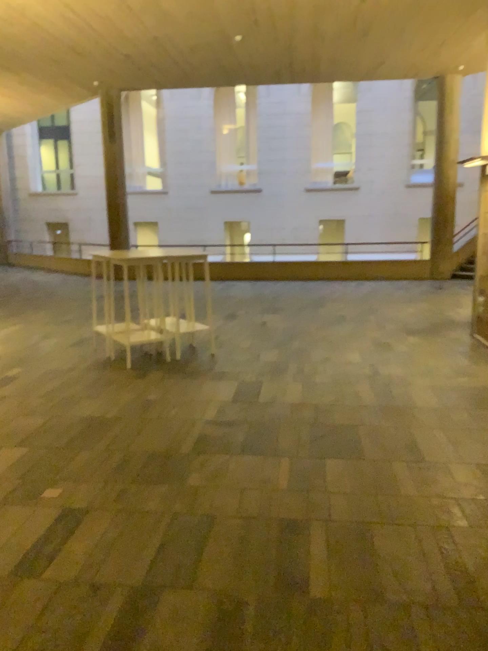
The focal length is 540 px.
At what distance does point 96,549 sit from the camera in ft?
8.44

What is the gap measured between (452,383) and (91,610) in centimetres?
369

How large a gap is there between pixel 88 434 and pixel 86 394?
84 cm

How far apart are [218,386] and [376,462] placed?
1.78m

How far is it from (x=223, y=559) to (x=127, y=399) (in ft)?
7.66

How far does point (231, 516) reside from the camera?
2.86 metres

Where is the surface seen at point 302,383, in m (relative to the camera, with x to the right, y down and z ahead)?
(0.53, 0.59, 4.88)

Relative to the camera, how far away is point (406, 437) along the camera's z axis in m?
3.82

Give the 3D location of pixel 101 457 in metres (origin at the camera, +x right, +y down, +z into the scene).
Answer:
(-0.93, 0.91, 3.57)

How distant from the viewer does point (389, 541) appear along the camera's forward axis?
261 centimetres

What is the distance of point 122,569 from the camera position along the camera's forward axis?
2426mm

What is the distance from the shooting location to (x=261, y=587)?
230cm

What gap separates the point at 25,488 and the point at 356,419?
2.36 m

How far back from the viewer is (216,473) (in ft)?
11.0

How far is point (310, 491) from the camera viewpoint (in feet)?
10.2

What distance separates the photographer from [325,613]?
2.14 meters

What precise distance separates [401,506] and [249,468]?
3.14 ft

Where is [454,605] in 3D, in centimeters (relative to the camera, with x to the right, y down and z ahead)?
(85, 115, 218)
